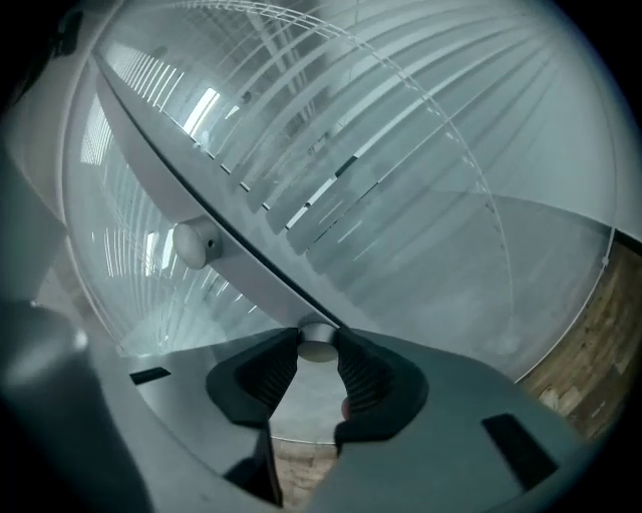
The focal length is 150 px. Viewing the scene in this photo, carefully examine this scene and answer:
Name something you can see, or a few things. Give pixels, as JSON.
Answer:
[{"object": "small silver knob", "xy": [318, 346]}]

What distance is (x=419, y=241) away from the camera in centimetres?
7.0

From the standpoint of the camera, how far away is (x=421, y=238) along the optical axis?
0.069 meters

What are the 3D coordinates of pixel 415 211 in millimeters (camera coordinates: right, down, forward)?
(47, -19, 65)

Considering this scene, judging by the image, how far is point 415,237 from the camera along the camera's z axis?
2.73 inches

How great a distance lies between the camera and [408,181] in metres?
0.060

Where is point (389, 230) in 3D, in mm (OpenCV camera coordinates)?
(36, -10, 71)

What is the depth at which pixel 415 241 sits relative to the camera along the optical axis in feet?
0.230

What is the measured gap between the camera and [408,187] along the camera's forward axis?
61mm

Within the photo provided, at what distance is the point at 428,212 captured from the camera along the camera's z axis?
2.49 inches

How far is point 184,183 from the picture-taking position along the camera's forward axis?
9.2 centimetres
